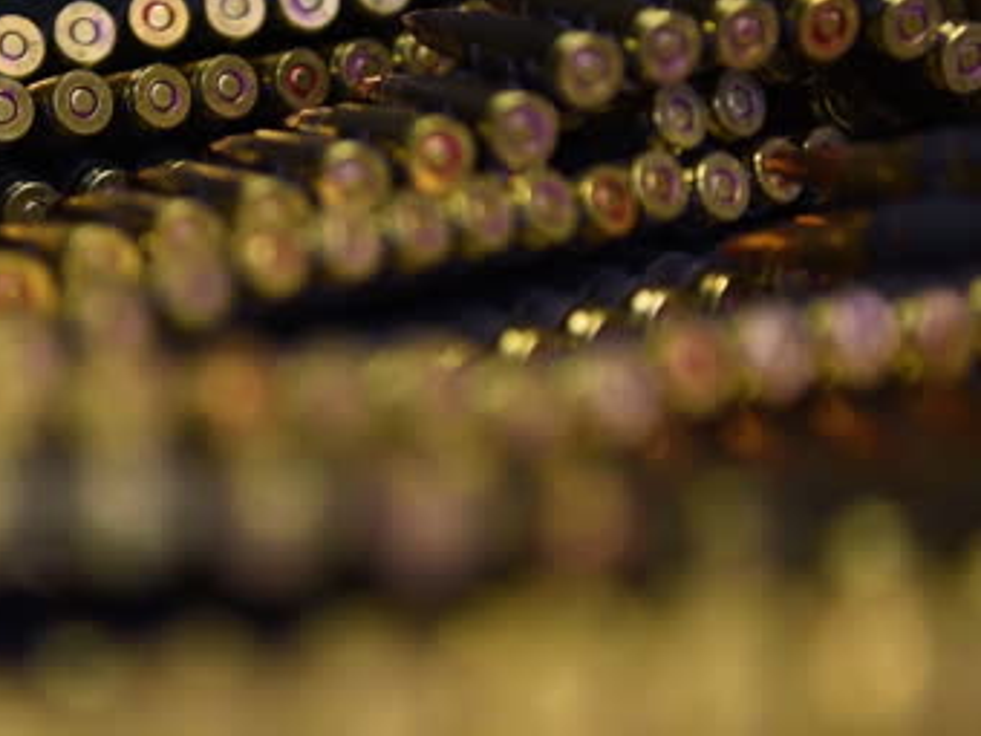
Judging by eye, the bullet at <532, 41> is 484 mm from the camera.
